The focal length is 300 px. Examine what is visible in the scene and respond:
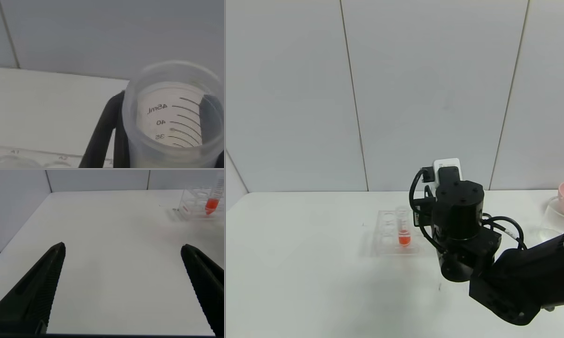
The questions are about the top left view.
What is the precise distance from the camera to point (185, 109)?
119 millimetres

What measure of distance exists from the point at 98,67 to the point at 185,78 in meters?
0.288

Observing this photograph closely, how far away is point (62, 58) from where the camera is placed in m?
0.398

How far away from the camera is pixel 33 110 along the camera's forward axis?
36.7 centimetres

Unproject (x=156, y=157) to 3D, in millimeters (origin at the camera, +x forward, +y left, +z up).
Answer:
(88, -14, -22)

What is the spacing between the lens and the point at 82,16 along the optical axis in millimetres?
356

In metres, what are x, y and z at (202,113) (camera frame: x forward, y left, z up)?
(0.115, -0.036, -0.012)

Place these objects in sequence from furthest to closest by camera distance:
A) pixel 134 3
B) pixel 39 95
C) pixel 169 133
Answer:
pixel 39 95, pixel 134 3, pixel 169 133

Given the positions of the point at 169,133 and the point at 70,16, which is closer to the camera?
the point at 169,133

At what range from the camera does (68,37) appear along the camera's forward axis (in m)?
0.377

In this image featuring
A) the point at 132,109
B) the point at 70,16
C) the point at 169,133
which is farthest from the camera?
the point at 70,16

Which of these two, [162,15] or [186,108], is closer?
[186,108]

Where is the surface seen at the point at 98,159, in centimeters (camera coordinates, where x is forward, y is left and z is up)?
(9.0, 0.4, -2.3)

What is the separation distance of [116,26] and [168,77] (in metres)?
0.249

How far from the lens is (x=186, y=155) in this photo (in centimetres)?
8.6

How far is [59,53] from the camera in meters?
0.394

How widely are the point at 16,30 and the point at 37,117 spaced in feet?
0.364

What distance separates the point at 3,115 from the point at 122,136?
0.294m

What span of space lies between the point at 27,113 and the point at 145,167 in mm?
291

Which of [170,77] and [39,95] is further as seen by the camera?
[39,95]

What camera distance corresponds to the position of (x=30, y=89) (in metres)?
0.394

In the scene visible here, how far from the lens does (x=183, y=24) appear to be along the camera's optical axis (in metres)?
0.335

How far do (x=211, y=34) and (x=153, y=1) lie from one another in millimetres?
76
